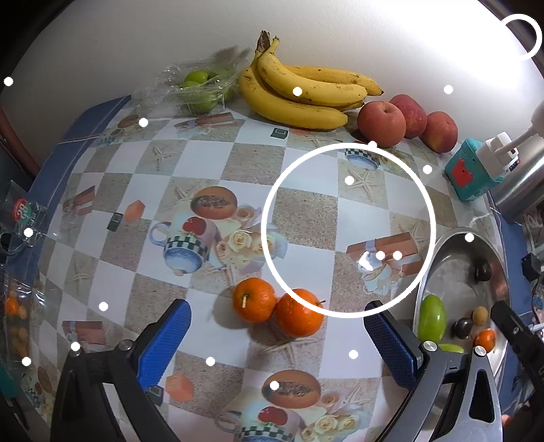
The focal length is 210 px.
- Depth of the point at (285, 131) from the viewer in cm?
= 25.9
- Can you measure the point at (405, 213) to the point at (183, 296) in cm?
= 26.4
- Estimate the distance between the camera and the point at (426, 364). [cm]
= 5.4
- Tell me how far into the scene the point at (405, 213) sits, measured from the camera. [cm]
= 21.9
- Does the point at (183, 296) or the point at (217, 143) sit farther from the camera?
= point at (217, 143)
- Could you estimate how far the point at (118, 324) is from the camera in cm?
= 16.2
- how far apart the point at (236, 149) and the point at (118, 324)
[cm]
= 24.8
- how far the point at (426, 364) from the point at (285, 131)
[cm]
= 28.8
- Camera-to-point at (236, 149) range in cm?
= 24.2
